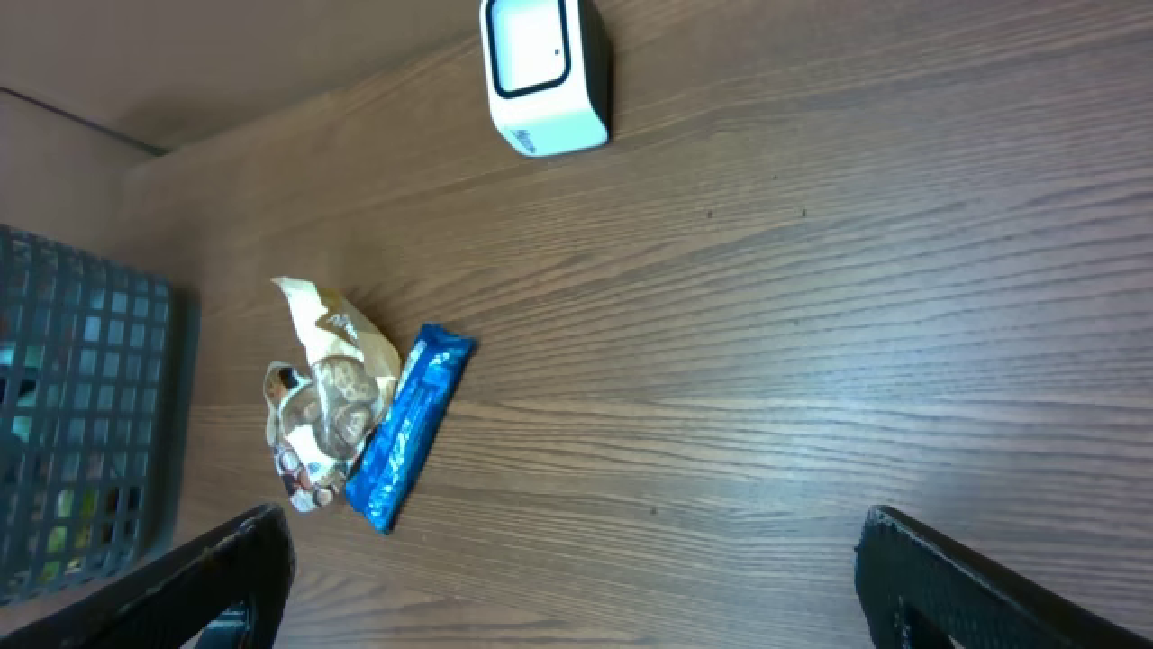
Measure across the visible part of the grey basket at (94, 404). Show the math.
True size ≈ 34.7 cm
Opposite edges: (97, 258), (97, 577)
Size in the image = 577 - 258 = 319 px
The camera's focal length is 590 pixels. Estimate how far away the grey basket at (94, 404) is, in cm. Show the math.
Distance from the camera = focal length × true size / size in the image = 590 × 34.7 / 319 = 64.2 cm
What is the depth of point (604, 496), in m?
0.438
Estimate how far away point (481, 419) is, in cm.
50.5
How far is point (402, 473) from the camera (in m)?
0.506
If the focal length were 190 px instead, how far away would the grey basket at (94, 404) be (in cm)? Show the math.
Distance from the camera = focal length × true size / size in the image = 190 × 34.7 / 319 = 20.7 cm
